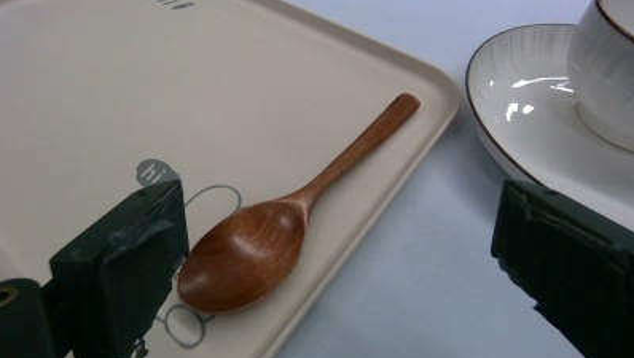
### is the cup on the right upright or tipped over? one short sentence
The cup is upright.

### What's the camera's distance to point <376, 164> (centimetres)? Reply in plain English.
Looking through the camera, point <376, 164> is about 20.9cm away.

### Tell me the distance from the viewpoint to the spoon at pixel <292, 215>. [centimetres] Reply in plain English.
Judging by eye, the spoon at pixel <292, 215> is 17.2cm from the camera.

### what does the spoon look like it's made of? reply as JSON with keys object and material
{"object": "spoon", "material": "wood"}

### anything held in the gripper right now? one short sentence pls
No, the jaws are apart with nothing gripped between them.

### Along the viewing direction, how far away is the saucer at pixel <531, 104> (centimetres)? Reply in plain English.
In camera coordinates, the saucer at pixel <531, 104> has a depth of 23.8cm.

